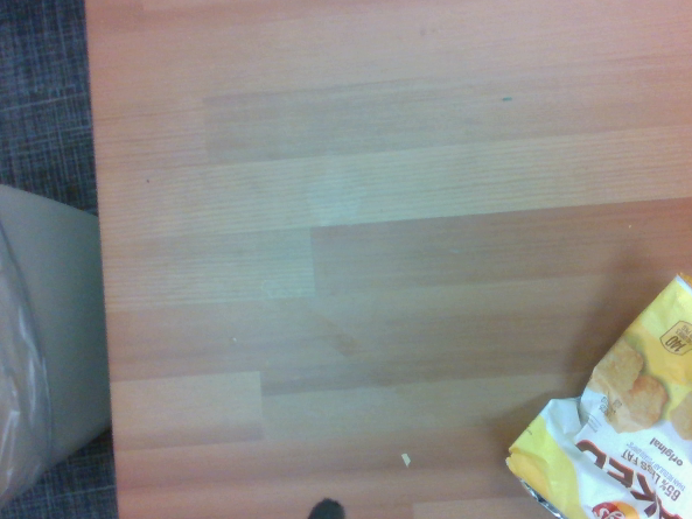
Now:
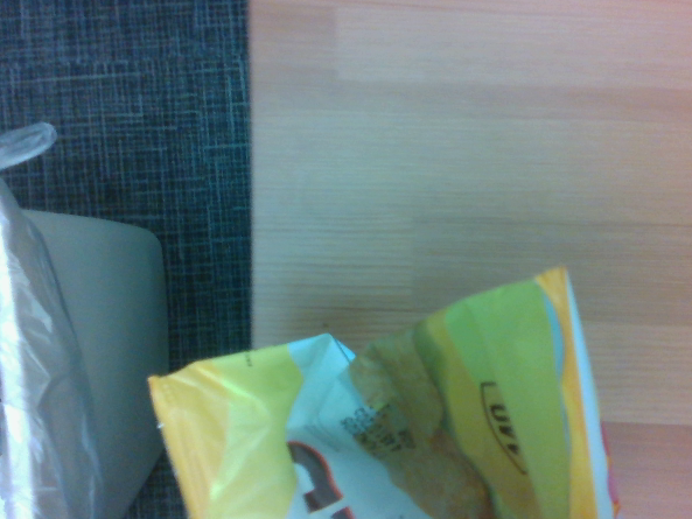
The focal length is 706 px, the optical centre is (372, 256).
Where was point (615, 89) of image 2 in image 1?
[341, 39]
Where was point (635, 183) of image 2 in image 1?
[364, 100]
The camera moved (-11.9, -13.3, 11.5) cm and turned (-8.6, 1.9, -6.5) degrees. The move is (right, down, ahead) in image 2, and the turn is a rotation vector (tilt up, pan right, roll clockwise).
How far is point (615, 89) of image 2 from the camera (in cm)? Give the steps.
Same point in image 1: (341, 39)
Lens distortion: small
Without the rotation = (341, 39) rotated by (8.6, -1.9, 6.5) degrees = (348, -87)
Disparity in x = 348 - 615 = -267 px
Pixels from centre = 348 - 372 = -24 px
Depth = (focal length * move right - pixels from centre * move ahead) / disparity = (706 * (-11.9) - (-24) * 11.5) / (-267) = (-8401.4 - (-276)) / (-267) = -8125.4 / (-267) = 30.4 cm
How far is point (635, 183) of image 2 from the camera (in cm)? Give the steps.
Same point in image 1: (364, 100)
Lens distortion: small
Without the rotation = (364, 100) rotated by (8.6, -1.9, 6.5) degrees = (364, -17)
Disparity in x = 364 - 635 = -271 px
Pixels from centre = 364 - 372 = -8 px
Depth = (focal length * move right - pixels from centre * move ahead) / disparity = (706 * (-11.9) - (-8) * 11.5) / (-271) = (-8401.4 - (-92)) / (-271) = -8309.4 / (-271) = 30.7 cm
